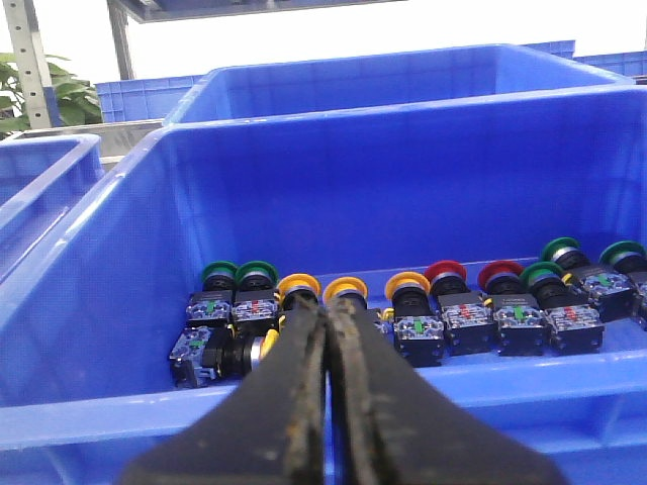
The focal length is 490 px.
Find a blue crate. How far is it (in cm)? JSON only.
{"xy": [457, 73], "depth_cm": 72.6}
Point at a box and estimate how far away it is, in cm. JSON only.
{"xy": [48, 174], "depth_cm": 33.6}
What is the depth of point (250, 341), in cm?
36.3
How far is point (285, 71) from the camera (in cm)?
71.3
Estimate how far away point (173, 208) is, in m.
0.405
